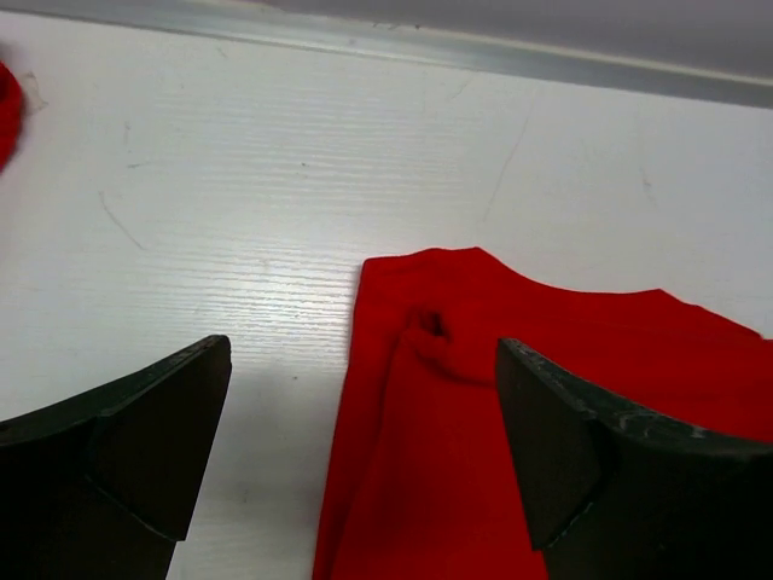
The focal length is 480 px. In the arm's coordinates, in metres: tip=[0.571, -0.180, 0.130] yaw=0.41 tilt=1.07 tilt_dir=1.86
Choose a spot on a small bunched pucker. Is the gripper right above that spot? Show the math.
Small bunched pucker: at (429, 325)
Where the gripper would land: (325, 360)
Offset right in the image ≈ 0.055 m
Offset up in the image ≈ 0.019 m
Image right, in the arm's axes = (cos(yaw), sin(yaw)) = (cos(0.41), sin(0.41)) = (0.917, 0.399)
Image up, in the arm's axes = (-sin(yaw), cos(yaw)) = (-0.399, 0.917)
Move = offset right * image right + offset up * image up = 0.055 * (0.917, 0.399) + 0.019 * (-0.399, 0.917) = (0.043, 0.039) m
New position = tip + move = (0.571, -0.180) + (0.043, 0.039) = (0.614, -0.141) m
Distance to move = sqrt(0.043^2 + 0.039^2) = 0.058 m
Lined up (within 0.02 m)? 0.058 >= 0.02, so no
